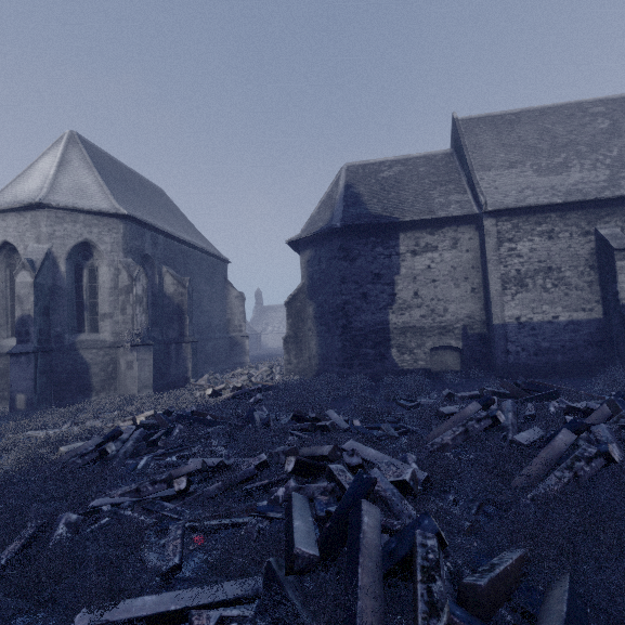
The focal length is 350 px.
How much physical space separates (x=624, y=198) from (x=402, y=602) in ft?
55.7

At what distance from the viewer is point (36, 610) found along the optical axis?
2835mm

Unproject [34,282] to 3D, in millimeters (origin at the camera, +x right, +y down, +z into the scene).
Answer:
(-9253, -1019, 11866)

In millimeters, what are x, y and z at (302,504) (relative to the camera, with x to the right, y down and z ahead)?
(-104, 2201, 4028)

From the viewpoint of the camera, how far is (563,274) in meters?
13.5

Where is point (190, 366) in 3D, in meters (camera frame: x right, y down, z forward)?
(-5.69, 2.52, 16.46)

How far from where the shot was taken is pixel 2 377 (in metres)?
12.7

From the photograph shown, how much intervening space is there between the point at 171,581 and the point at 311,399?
7.83m

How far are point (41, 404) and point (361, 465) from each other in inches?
486

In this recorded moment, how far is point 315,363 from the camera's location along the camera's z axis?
1746 cm

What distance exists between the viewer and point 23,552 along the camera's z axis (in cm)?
374

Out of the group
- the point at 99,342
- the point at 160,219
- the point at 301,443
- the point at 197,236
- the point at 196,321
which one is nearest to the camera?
the point at 301,443

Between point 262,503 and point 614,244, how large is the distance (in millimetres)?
15035

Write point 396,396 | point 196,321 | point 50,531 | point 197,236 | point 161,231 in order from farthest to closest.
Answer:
point 197,236 → point 196,321 → point 161,231 → point 396,396 → point 50,531

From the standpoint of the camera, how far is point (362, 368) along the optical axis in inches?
608

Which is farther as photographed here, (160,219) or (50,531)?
(160,219)

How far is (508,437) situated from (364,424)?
3.06 m

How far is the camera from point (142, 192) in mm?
18951

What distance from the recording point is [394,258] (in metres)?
15.4

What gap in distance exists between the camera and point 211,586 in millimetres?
3066

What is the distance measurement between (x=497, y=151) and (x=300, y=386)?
46.8 ft

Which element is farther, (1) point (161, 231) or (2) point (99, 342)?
(1) point (161, 231)
